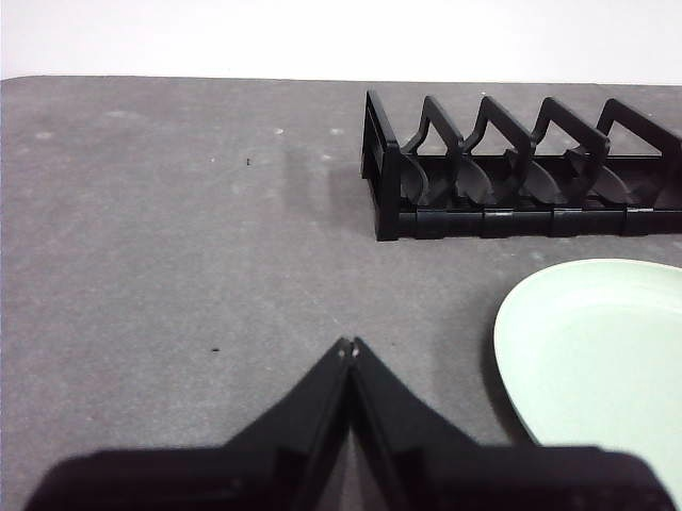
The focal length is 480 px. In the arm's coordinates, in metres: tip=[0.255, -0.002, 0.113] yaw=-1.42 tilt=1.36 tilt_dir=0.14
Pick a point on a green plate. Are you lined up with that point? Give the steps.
Green plate: pixel (601, 356)
Where the gripper would land if lowered straight down: below the picture
Offset right in the picture ≈ 0.148 m
Offset up in the picture ≈ 0.105 m
Picture right, in the arm's axes = (cos(yaw), sin(yaw)) = (cos(-1.42), sin(-1.42)) = (0.150, -0.989)
Picture up, in the arm's axes = (-sin(yaw), cos(yaw)) = (0.989, 0.150)
Move = offset right * picture right + offset up * picture up = 0.148 * (0.150, -0.989) + 0.105 * (0.989, 0.150) = (0.126, -0.131) m
Target = tip + move = (0.255, -0.002) + (0.126, -0.131) = (0.381, -0.133) m
Distance to move = sqrt(0.126^2 + (-0.131)^2) = 0.182 m
Lined up (within 0.02 m)? 0.182 >= 0.02, so no
